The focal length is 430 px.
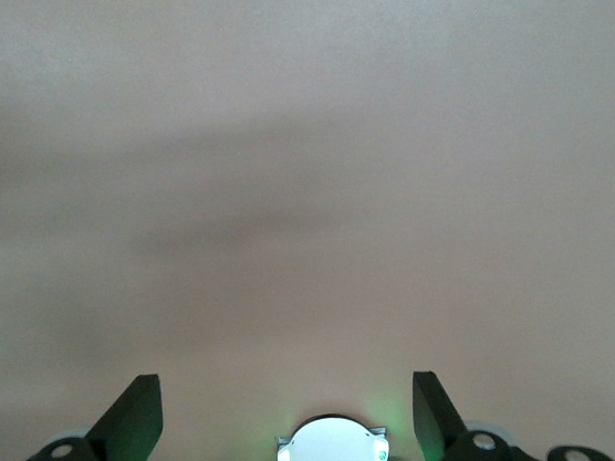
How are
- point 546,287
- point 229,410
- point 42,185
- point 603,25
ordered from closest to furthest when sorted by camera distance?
point 603,25 → point 42,185 → point 546,287 → point 229,410

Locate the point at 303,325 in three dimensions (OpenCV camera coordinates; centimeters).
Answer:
(-0.5, 14.3, 64.5)

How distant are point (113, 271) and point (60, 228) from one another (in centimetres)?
9.2

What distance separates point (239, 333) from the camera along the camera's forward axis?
653 millimetres

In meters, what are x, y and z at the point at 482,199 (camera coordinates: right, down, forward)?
(0.233, -0.041, 0.563)

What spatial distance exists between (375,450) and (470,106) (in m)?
0.544

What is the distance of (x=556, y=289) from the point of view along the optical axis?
612 mm

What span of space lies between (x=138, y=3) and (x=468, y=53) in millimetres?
386

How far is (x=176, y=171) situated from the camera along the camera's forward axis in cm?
56.0

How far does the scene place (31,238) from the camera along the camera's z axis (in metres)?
0.600

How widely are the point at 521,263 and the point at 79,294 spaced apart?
64.1cm

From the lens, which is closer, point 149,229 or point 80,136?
point 80,136

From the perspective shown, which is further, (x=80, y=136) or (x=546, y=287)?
(x=546, y=287)

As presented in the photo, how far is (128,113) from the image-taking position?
1.748 ft

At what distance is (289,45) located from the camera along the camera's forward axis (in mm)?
498

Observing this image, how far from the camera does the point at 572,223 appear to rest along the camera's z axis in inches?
22.52

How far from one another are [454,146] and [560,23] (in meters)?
0.179

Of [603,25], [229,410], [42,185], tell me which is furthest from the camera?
[229,410]

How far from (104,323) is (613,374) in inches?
31.39

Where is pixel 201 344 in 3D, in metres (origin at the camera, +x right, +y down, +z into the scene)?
(-0.162, 0.175, 0.661)

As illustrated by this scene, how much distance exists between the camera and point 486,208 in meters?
0.568

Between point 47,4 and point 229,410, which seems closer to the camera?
point 47,4

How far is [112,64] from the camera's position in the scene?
1.676 feet
